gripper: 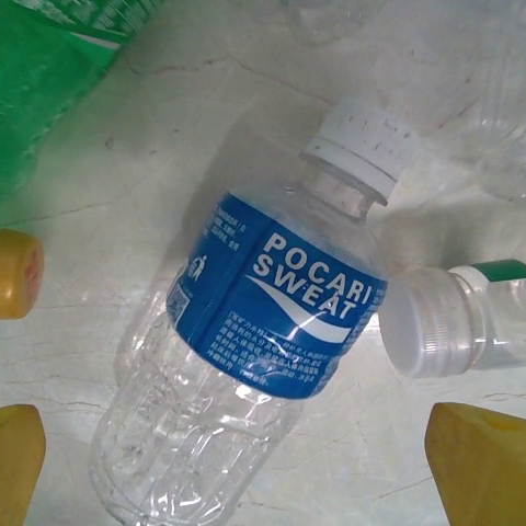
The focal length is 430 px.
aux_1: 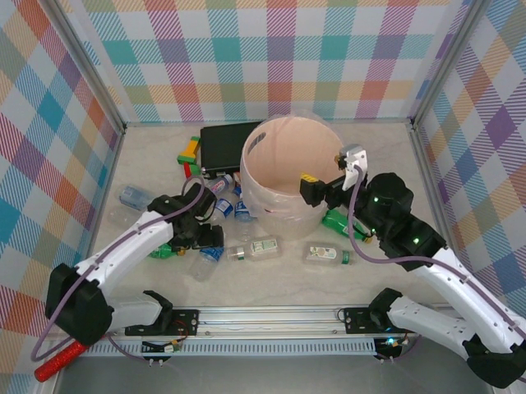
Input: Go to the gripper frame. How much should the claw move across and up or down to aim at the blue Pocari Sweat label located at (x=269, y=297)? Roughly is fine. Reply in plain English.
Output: You'd go 10 mm to the right and 11 mm up.
